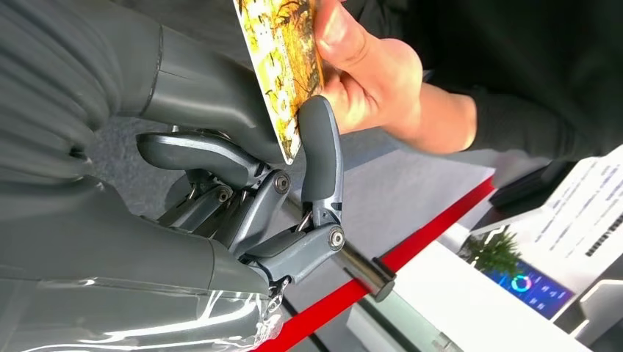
Quick one: depth of the point at (330, 311)?
A) 28.7 cm
B) 59.6 cm
C) 123.9 cm
D) 13.8 cm
Answer: B
